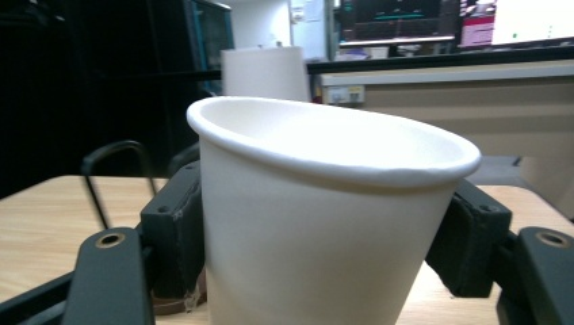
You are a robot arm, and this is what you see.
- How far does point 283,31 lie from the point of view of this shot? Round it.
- 438 cm
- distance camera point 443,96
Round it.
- 133 cm
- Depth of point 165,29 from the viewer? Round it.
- 124 cm
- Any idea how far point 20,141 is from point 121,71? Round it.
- 47 cm
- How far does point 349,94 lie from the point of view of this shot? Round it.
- 142 cm
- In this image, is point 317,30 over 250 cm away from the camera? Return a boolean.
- true
